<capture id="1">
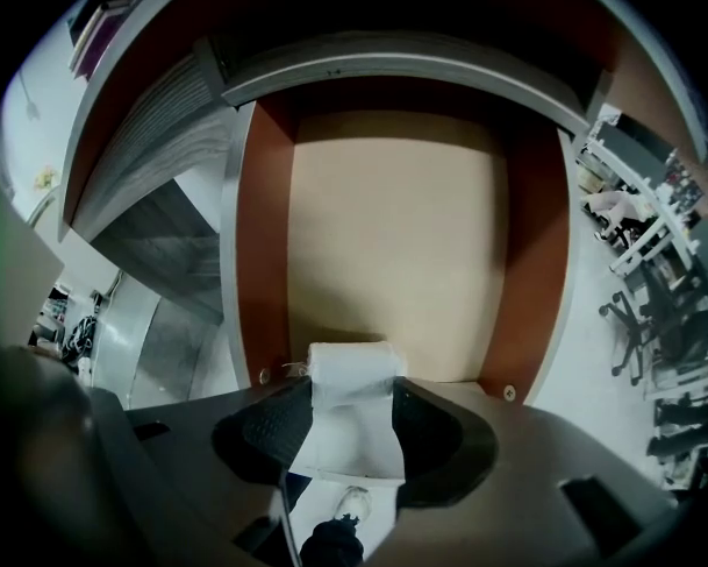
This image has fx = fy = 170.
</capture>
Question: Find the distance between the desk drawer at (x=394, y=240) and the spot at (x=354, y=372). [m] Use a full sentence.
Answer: The spot at (x=354, y=372) lies at a distance from the desk drawer at (x=394, y=240) of about 0.088 m.

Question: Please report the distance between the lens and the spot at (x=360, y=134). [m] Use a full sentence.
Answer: The depth of the spot at (x=360, y=134) is 0.101 m.

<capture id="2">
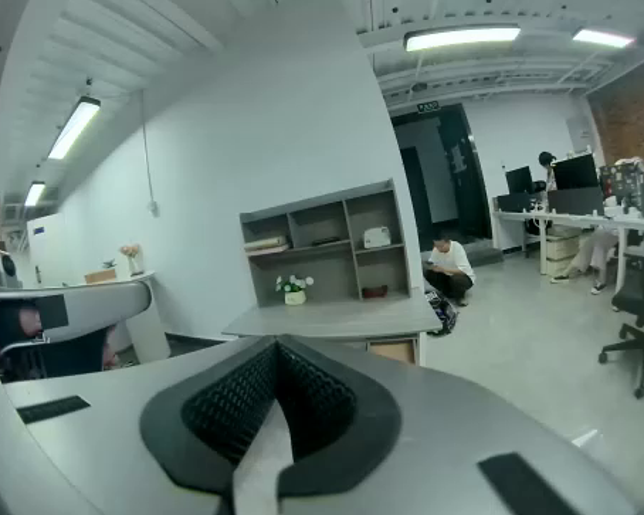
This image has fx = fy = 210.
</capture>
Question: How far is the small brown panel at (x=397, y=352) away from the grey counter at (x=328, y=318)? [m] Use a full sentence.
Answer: The distance from the small brown panel at (x=397, y=352) to the grey counter at (x=328, y=318) is 0.335 m.

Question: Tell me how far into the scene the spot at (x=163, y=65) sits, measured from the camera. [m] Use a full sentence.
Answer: Along the camera's viewing axis, the spot at (x=163, y=65) is 1.077 m out.

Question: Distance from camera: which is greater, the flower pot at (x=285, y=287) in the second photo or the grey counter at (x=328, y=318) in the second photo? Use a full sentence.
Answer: As for the flower pot at (x=285, y=287) in the second photo and the grey counter at (x=328, y=318) in the second photo, the farther away is the flower pot.

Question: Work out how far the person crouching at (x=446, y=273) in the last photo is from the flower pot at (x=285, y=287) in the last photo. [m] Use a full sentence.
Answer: Between the person crouching at (x=446, y=273) in the last photo and the flower pot at (x=285, y=287) in the last photo, the distance is 1.730 m.

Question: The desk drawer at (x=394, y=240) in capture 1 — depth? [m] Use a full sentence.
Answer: The estimated depth of the desk drawer at (x=394, y=240) in capture 1 from the camera is 0.114 m.

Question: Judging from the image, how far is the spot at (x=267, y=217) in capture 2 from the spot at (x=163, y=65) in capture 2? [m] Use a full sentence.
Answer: In the real scene, the spot at (x=267, y=217) in capture 2 and the spot at (x=163, y=65) in capture 2 are separated by 1.781 m, point to point.

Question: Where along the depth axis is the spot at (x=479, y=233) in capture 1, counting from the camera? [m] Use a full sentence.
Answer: From where the picture was taken, the spot at (x=479, y=233) in capture 1 is about 0.108 m away.

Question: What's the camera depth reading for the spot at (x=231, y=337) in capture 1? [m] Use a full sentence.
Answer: Looking through the camera, the spot at (x=231, y=337) in capture 1 is about 0.078 m away.

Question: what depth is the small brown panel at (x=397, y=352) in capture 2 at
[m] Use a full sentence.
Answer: The small brown panel at (x=397, y=352) in capture 2 sits 0.847 m from the camera.

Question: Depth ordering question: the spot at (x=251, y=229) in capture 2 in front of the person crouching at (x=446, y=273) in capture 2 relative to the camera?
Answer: Yep.

